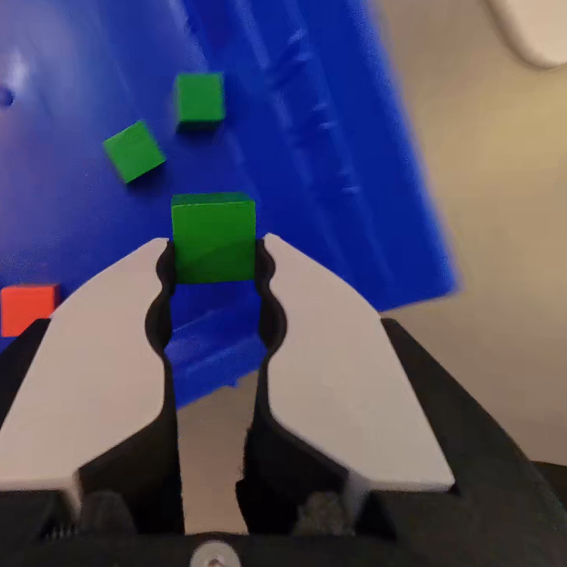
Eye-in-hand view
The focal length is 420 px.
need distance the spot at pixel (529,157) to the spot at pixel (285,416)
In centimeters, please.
27
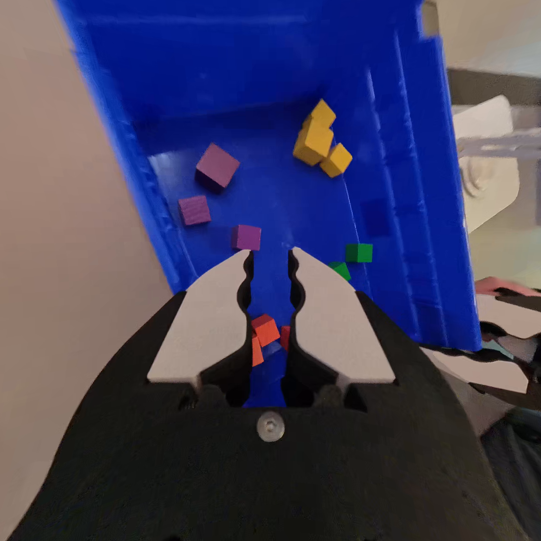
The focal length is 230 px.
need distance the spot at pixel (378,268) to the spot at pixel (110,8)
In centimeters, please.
27
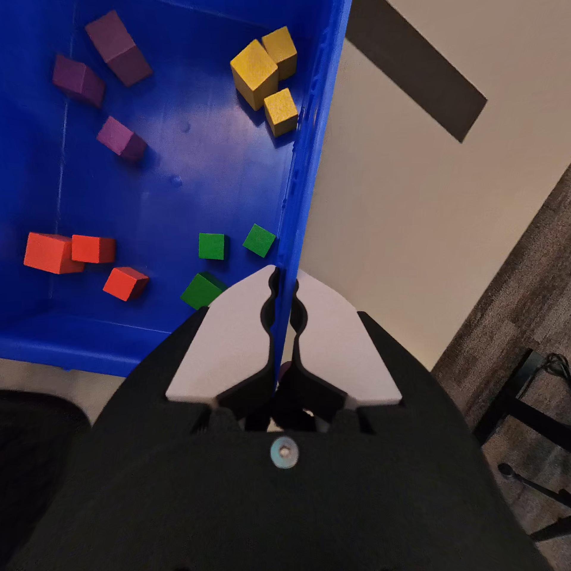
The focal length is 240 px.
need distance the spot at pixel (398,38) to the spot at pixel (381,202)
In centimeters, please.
14
